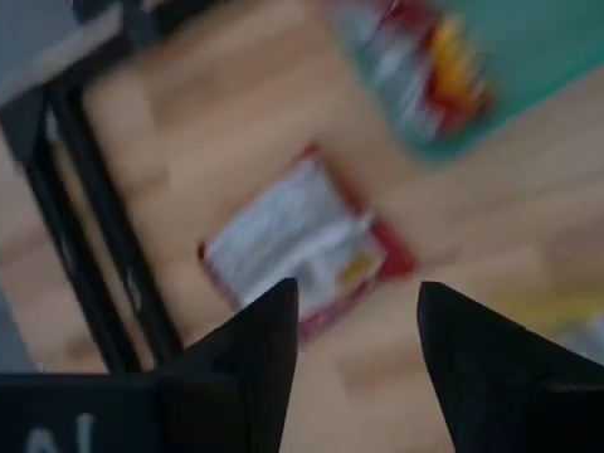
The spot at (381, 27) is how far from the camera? Its depth is about 11.0 inches.
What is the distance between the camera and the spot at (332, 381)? Estimated at 13.0 inches.
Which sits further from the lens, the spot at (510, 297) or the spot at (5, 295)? That's the spot at (5, 295).
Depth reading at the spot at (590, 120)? 9.8 inches.
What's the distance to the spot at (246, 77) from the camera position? I'd estimate 12.6 inches.
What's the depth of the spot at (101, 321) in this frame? It's roughly 14.9 inches from the lens.
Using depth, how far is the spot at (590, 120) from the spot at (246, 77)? They're about 9.6 inches apart.
